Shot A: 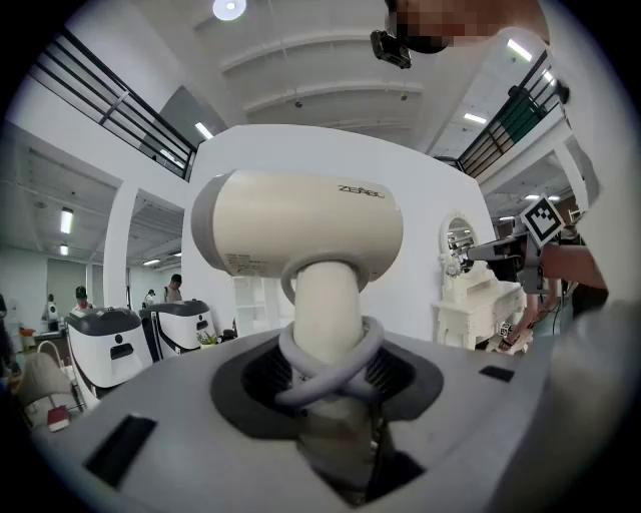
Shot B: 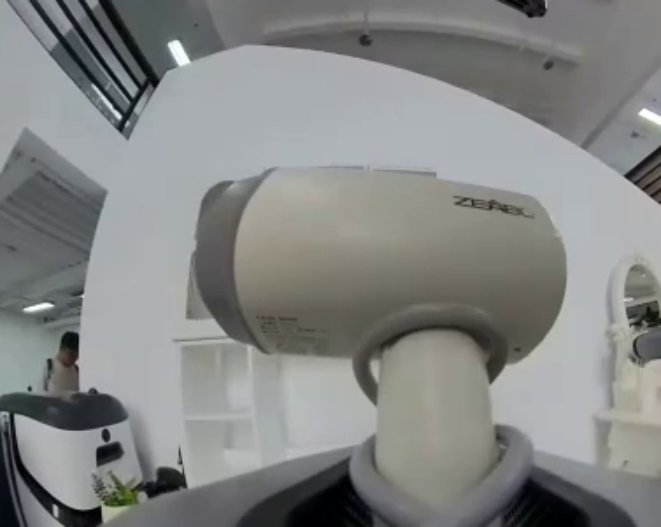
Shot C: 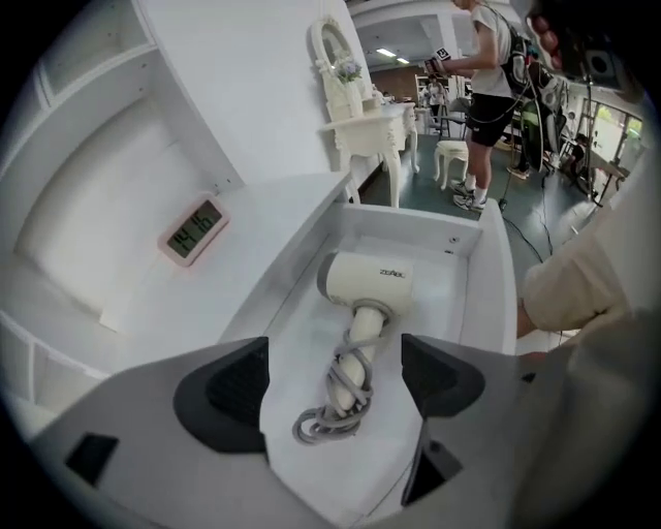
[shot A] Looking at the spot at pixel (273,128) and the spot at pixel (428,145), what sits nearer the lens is the spot at pixel (273,128).
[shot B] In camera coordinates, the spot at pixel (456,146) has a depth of 1.4 m.
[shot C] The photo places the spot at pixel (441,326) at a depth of 0.2 m.
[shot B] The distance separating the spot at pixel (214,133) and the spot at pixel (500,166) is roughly 1.7 m.
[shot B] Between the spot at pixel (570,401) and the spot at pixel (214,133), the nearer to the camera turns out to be the spot at pixel (570,401).
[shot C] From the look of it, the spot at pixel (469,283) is 0.2 m from the camera.
